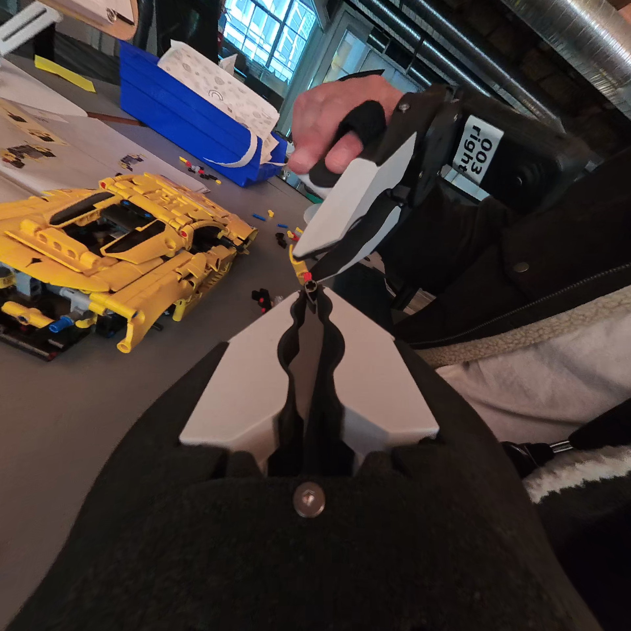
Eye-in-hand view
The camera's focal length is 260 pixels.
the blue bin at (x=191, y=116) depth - 49.3 centimetres.
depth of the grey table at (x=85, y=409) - 14.7 centimetres.
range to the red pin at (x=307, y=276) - 14.7 centimetres.
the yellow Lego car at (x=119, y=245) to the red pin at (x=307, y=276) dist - 12.5 centimetres.
